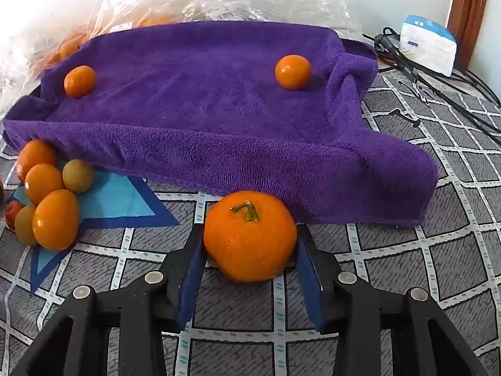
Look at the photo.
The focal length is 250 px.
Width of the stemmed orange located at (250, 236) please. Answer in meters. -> About 0.040 m
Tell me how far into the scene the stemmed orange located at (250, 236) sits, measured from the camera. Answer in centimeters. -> About 9.4 cm
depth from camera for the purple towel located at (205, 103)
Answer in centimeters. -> About 19.5 cm
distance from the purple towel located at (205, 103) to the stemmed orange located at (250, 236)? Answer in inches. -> About 5.3 in
